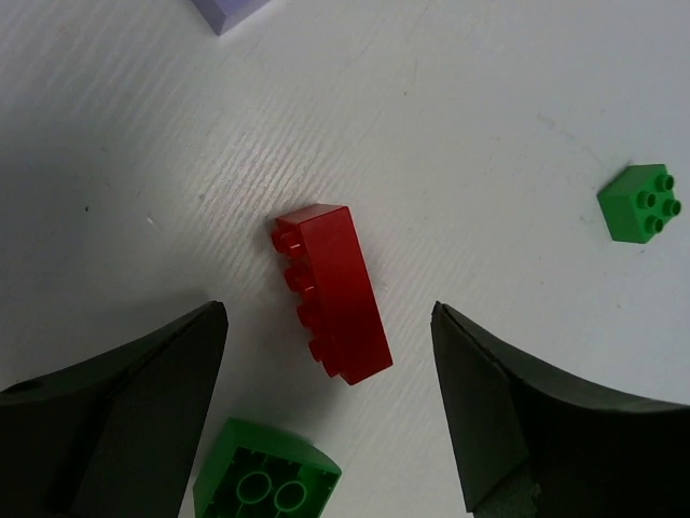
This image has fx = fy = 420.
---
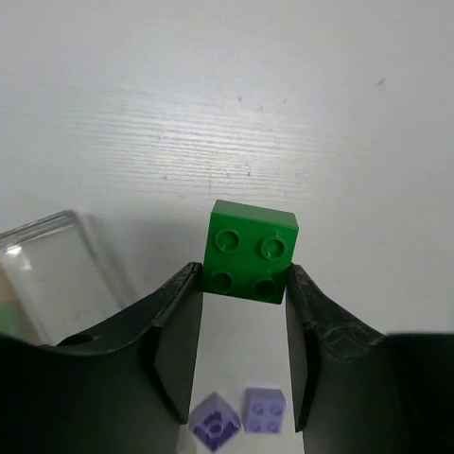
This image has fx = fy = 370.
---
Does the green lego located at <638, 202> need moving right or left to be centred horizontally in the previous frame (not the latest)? left
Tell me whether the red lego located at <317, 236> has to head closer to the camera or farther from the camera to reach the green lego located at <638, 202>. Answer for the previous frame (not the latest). farther
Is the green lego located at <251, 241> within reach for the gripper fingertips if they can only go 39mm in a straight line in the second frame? Yes.
